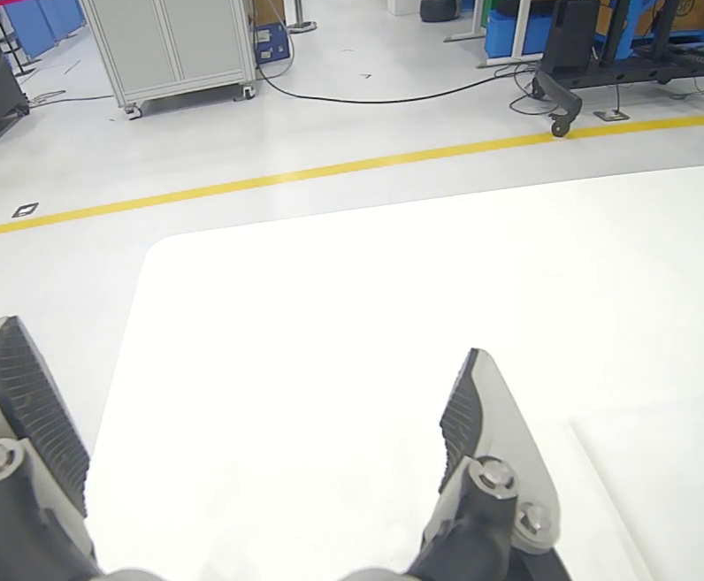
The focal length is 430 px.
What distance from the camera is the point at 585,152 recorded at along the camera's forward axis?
2.07 m

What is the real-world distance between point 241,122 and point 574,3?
5.605 ft

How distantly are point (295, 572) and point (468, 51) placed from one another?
3.50 m

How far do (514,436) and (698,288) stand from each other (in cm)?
35.7

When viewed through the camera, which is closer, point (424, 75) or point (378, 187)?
point (378, 187)

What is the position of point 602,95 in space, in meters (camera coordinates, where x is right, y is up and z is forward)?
(1.297, 1.015, 2.522)

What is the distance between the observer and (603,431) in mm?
279

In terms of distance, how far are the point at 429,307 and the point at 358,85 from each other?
110.97 inches

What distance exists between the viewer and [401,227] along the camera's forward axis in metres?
0.45

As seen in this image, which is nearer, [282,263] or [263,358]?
[263,358]

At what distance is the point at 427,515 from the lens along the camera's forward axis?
9.46 inches

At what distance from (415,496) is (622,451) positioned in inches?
4.96

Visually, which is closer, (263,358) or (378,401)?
(378,401)

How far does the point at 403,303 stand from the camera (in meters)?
0.37

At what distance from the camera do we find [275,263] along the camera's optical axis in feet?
1.34

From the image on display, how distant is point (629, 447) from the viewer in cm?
27.2

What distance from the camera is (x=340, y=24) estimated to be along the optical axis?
4068 mm

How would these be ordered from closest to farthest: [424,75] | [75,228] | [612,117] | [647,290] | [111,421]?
[111,421]
[647,290]
[75,228]
[612,117]
[424,75]

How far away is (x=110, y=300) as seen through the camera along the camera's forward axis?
4.636 feet

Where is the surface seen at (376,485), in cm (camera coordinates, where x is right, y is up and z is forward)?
(1.6, -11.8, 25.2)

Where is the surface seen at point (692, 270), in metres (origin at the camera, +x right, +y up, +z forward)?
(0.275, 0.016, 0.389)

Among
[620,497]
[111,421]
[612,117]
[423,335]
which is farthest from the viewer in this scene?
[612,117]

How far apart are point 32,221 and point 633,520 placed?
7.938 ft
